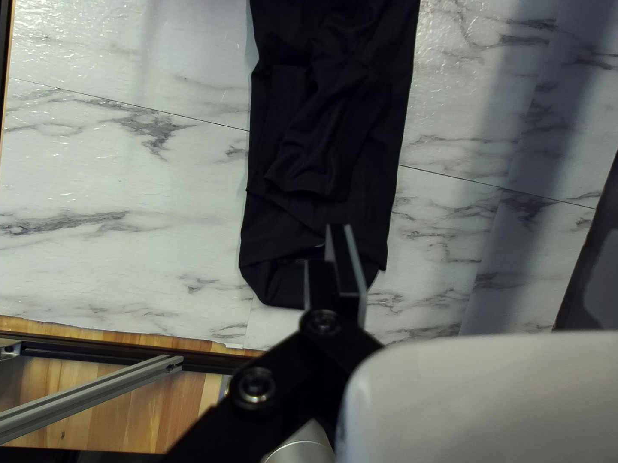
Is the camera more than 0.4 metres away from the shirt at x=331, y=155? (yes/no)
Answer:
yes
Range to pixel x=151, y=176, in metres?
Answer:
0.516 metres
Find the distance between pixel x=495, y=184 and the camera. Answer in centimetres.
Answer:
62.6 centimetres
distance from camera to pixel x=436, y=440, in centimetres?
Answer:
6.6 centimetres
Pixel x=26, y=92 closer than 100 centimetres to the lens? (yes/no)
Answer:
yes
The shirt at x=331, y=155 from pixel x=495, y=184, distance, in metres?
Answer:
0.249 metres
